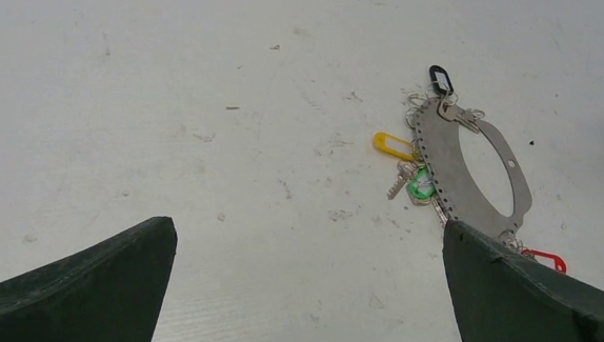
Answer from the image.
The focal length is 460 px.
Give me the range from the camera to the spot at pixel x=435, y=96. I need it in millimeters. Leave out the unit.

496

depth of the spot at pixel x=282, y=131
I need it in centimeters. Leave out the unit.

42.9

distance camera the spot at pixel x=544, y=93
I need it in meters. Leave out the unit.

0.541

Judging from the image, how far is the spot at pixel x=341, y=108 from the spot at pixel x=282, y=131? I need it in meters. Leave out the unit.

0.069

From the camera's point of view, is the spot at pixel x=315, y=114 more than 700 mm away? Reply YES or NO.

NO

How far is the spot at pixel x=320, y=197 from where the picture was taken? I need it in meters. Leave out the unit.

0.403

